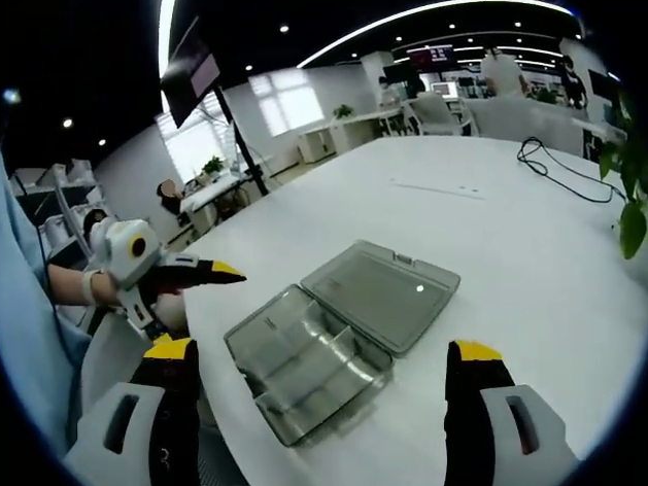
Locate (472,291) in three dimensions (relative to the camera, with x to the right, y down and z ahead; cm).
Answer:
(17.8, 5.8, 21.4)

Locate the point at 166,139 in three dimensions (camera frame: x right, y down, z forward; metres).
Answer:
(-3.280, -2.179, 3.291)

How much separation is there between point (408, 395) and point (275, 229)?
0.476 m

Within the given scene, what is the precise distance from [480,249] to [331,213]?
0.336m

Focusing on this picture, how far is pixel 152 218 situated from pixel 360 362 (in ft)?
16.327

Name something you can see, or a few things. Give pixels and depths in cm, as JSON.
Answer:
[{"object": "box", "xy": [302, 354], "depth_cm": 22.8}]

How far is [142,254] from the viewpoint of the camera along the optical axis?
187 mm

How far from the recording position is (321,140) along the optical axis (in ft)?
14.792

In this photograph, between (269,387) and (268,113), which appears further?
(268,113)

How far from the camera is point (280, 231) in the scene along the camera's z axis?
0.522 meters

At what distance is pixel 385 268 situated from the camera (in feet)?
0.874

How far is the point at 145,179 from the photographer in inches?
129.27

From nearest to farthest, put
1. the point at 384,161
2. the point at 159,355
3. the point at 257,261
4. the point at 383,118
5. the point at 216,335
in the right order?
the point at 159,355 → the point at 216,335 → the point at 257,261 → the point at 384,161 → the point at 383,118

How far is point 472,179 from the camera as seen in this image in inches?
16.73

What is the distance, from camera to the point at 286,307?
0.878ft

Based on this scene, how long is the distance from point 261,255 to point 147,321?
30.3 cm

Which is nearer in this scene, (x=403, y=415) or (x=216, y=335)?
(x=403, y=415)

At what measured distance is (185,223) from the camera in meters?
3.159
